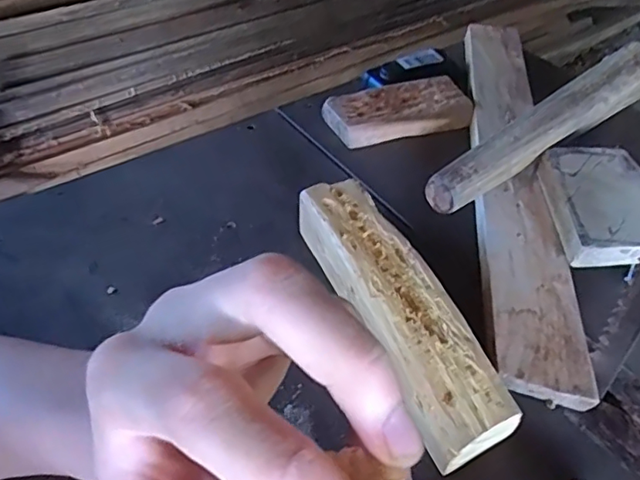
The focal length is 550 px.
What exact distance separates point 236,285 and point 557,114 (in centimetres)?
39.9

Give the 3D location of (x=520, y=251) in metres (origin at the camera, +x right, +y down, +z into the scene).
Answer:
(0.146, 0.008, 0.395)

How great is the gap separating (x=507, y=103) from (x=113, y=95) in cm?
95.4

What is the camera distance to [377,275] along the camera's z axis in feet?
1.152

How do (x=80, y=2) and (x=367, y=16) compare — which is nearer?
(x=80, y=2)

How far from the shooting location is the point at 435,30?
152.4cm

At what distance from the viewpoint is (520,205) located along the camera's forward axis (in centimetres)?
42.6

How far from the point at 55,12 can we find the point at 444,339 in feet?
3.905

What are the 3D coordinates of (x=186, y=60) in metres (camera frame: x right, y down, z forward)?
(-0.312, -0.420, 1.293)

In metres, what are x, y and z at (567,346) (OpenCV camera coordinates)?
(0.155, 0.067, 0.340)

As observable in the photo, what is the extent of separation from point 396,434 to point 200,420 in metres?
0.041

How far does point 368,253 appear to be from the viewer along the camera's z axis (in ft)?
1.203

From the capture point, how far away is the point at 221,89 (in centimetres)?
132.9

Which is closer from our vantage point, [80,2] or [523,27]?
[80,2]

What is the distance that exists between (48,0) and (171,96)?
308 millimetres

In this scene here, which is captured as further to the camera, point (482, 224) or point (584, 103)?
point (584, 103)

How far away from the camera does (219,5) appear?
4.324 feet

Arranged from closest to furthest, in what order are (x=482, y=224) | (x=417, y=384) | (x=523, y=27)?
(x=417, y=384) < (x=482, y=224) < (x=523, y=27)

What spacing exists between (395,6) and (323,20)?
22.0 cm

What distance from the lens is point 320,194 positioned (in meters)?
0.401

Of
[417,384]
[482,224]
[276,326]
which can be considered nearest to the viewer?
[276,326]

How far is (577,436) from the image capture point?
1.063 feet

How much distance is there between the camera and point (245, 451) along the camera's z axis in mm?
107
